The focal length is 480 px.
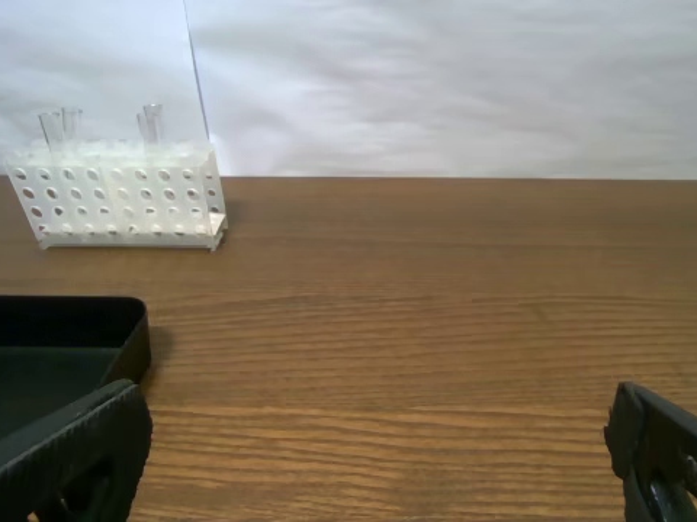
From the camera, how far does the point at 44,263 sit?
471 mm

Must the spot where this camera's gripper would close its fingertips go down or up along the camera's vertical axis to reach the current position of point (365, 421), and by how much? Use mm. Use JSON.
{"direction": "down", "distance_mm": 70}

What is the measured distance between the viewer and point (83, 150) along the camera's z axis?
472mm

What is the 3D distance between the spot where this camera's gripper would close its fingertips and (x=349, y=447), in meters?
0.20

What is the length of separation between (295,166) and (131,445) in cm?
55.8

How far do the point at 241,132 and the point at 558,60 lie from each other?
1.280ft

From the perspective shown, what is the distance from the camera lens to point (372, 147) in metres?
0.61

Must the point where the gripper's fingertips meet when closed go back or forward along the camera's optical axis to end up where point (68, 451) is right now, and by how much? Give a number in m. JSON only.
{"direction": "back", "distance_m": 0.021}

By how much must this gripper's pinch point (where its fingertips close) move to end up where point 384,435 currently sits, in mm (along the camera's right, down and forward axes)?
(16, 77, 192)

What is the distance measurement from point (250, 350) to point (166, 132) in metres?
0.38

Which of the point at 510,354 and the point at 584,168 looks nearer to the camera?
the point at 510,354

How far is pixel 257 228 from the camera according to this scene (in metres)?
0.52

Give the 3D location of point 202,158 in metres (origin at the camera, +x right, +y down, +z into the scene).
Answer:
(-0.136, -0.096, 0.455)

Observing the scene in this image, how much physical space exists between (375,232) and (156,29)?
1.125ft

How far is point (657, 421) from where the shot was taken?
7.9 centimetres

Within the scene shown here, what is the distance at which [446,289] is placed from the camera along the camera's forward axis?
416mm

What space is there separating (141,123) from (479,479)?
0.55m

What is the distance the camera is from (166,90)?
588 mm

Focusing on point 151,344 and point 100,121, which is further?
point 100,121

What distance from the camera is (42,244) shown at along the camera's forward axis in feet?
1.62

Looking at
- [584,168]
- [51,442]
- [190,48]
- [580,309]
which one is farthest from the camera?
[584,168]

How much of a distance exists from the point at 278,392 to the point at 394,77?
40.3cm

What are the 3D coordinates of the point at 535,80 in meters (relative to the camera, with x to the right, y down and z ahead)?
(0.221, -0.214, 0.550)

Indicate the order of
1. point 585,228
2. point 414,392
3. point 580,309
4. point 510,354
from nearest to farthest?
1. point 414,392
2. point 510,354
3. point 580,309
4. point 585,228

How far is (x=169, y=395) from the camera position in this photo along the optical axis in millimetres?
325

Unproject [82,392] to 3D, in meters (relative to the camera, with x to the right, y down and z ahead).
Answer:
(-0.177, 0.088, 0.326)

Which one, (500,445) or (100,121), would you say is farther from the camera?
(100,121)
